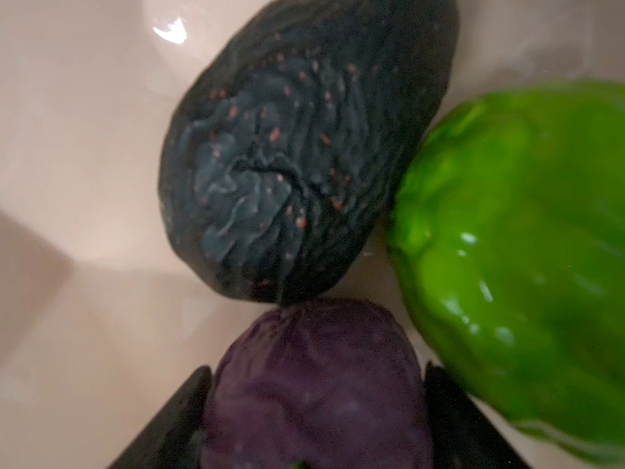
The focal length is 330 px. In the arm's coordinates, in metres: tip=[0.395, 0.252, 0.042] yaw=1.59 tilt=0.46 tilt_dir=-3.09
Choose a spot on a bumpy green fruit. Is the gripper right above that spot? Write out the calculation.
Bumpy green fruit: pixel (603, 268)
Spot straight below the gripper: (318, 385)
Offset right in the picture ≈ 0.044 m
Offset up in the picture ≈ 0.040 m
Picture right, in the arm's axes = (cos(yaw), sin(yaw)) = (cos(1.59), sin(1.59)) = (-0.019, 1.000)
Picture up, in the arm's axes = (-sin(yaw), cos(yaw)) = (-1.000, -0.019)
Move = offset right * picture right + offset up * picture up = 0.044 * (-0.019, 1.000) + 0.040 * (-1.000, -0.019) = (-0.041, 0.043) m
Goal = tip + move = (0.395, 0.252) + (-0.041, 0.043) = (0.354, 0.295) m
Length of the move = sqrt((-0.041)^2 + 0.043^2) = 0.059 m
Lined up (within 0.02 m)? 0.059 >= 0.02, so no
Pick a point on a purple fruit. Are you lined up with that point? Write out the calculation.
Purple fruit: pixel (315, 399)
Spot straight below the gripper: (318, 385)
Offset right in the picture ≈ 0.000 m
Offset up in the picture ≈ 0.012 m, ignoring height (the point only appears below the landing spot because of the viewpoint)
Picture right, in the arm's axes = (cos(yaw), sin(yaw)) = (cos(1.59), sin(1.59)) = (-0.019, 1.000)
Picture up, in the arm's axes = (-sin(yaw), cos(yaw)) = (-1.000, -0.019)
Move = offset right * picture right + offset up * picture up = 0.000 * (-0.019, 1.000) + 0.012 * (-1.000, -0.019) = (-0.012, 0.000) m
Goal = tip + move = (0.395, 0.252) + (-0.012, 0.000) = (0.383, 0.252) m
Length of the move = sqrt((-0.012)^2 + 0.000^2) = 0.012 m
Lined up (within 0.02 m)? 0.012 < 0.02, so yes
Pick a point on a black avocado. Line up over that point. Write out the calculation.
Black avocado: pixel (306, 126)
Spot straight below the gripper: (318, 385)
Offset right in the picture ≈ -0.002 m
Offset up in the picture ≈ 0.064 m
Picture right, in the arm's axes = (cos(yaw), sin(yaw)) = (cos(1.59), sin(1.59)) = (-0.019, 1.000)
Picture up, in the arm's axes = (-sin(yaw), cos(yaw)) = (-1.000, -0.019)
Move = offset right * picture right + offset up * picture up = -0.002 * (-0.019, 1.000) + 0.064 * (-1.000, -0.019) = (-0.064, -0.003) m
Goal = tip + move = (0.395, 0.252) + (-0.064, -0.003) = (0.331, 0.249) m
Length of the move = sqrt((-0.064)^2 + (-0.003)^2) = 0.064 m
Lined up already (within 0.02 m)? 0.064 >= 0.02, so no
